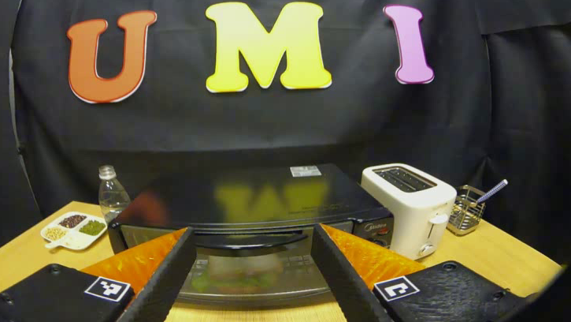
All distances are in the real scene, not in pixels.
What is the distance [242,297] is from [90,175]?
2.002 feet

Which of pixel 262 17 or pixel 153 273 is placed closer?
pixel 153 273

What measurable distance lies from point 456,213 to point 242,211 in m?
0.481

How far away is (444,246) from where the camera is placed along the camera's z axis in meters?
0.411

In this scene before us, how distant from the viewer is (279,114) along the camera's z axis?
62.3 centimetres

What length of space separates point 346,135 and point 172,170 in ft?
1.531

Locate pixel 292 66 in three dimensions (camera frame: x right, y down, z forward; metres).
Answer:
(0.023, -0.277, 0.615)

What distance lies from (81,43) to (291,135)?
2.252ft

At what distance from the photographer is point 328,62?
623 mm

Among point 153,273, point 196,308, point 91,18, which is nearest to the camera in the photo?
point 153,273

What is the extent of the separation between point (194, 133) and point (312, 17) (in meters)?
0.483

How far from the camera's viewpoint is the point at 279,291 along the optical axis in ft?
0.914

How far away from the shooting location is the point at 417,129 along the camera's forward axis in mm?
689

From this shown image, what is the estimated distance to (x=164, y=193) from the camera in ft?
1.033

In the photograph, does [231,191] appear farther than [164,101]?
No

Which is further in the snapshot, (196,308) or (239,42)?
(239,42)

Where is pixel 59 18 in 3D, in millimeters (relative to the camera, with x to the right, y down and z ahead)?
(-693, -463, 407)

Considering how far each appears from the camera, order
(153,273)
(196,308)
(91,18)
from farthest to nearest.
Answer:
1. (91,18)
2. (196,308)
3. (153,273)

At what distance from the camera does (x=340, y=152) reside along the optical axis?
66.3 centimetres

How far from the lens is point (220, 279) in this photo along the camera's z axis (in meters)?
0.270

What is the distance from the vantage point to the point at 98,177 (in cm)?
58.5

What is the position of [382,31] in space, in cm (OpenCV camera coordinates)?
(29.6, -40.7, 60.1)

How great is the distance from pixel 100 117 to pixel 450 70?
109.0 centimetres
